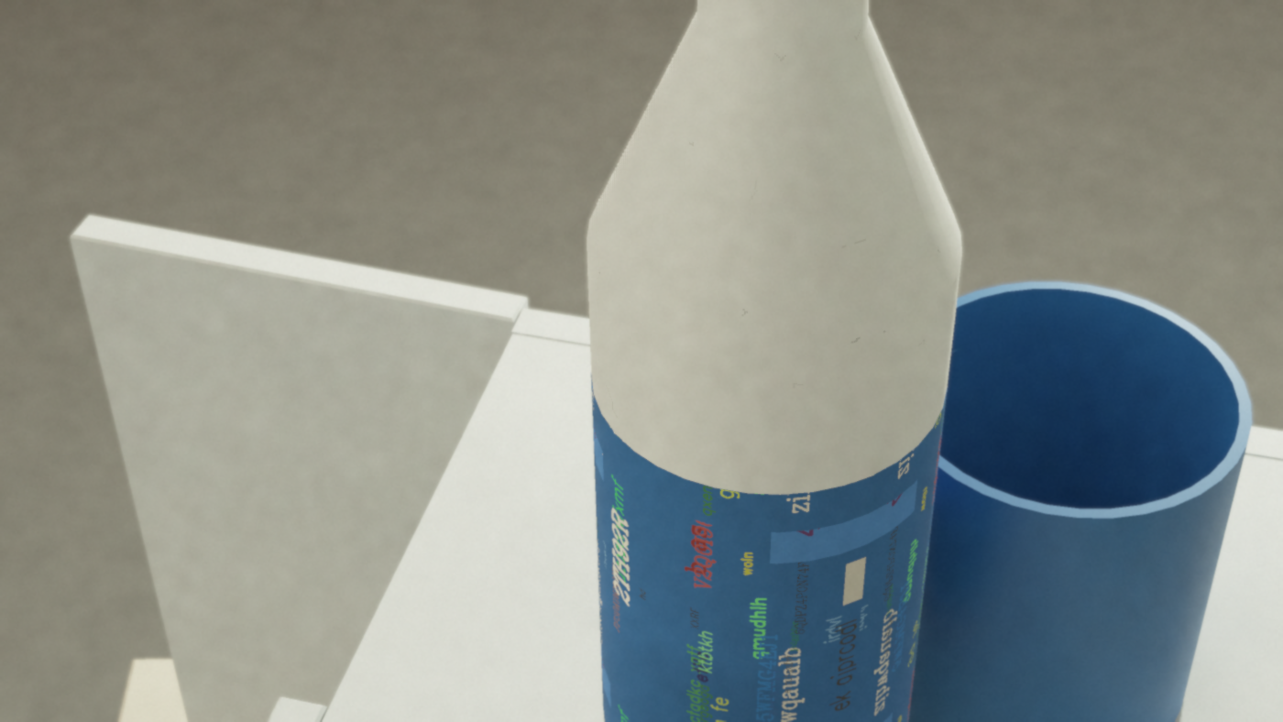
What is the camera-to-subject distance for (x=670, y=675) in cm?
45.1

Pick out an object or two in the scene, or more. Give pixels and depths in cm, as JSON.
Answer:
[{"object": "mug", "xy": [1064, 574], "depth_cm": 48.4}]

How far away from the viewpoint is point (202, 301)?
72.5 cm

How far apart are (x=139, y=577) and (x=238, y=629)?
4.074 ft

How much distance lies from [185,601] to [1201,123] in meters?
2.049

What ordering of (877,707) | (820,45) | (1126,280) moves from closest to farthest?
1. (820,45)
2. (877,707)
3. (1126,280)

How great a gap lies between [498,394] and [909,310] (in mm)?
286

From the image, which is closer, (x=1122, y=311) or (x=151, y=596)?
(x=1122, y=311)

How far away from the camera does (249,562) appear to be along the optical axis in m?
0.812

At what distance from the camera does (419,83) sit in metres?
2.720

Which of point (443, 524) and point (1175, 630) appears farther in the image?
point (443, 524)

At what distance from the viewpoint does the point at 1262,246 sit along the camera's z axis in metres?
2.428

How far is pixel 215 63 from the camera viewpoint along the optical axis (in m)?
2.764

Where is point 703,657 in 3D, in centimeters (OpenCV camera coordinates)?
(1.3, 6.5, 44.1)

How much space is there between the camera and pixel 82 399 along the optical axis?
7.353 feet

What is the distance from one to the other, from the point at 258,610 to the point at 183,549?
0.132 feet

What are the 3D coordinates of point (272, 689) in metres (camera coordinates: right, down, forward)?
(-0.157, 0.140, 0.864)

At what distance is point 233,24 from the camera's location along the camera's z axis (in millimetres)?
2842
